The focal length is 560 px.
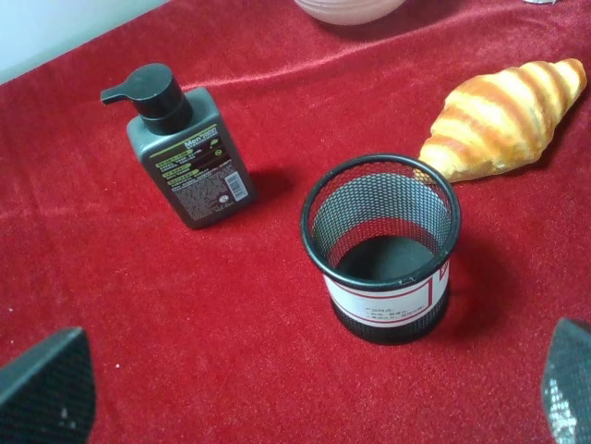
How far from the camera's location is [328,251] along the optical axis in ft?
1.195

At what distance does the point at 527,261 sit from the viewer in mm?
396

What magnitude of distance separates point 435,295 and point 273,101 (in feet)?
0.894

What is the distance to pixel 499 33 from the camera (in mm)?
523

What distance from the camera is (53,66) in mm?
613

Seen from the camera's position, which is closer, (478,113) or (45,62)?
(478,113)

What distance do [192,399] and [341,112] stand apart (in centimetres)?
27.4

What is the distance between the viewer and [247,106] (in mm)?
528

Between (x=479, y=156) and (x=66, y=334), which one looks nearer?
(x=66, y=334)

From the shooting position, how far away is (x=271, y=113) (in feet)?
1.700

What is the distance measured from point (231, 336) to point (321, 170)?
0.159 metres

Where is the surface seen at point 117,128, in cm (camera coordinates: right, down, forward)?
(-17.6, -9.2, 54.3)

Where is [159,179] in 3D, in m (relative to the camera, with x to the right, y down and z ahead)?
(-0.100, -0.031, 0.398)

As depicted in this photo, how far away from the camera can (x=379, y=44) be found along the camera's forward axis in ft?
1.771

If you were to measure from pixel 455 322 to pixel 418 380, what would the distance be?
48 millimetres

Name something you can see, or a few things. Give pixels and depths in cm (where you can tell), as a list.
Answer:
- black mesh cup (380, 245)
- grey pump bottle (188, 155): 39.6 cm

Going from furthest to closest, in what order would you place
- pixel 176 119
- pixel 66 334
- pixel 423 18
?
1. pixel 423 18
2. pixel 176 119
3. pixel 66 334

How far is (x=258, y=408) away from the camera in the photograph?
36.8 centimetres
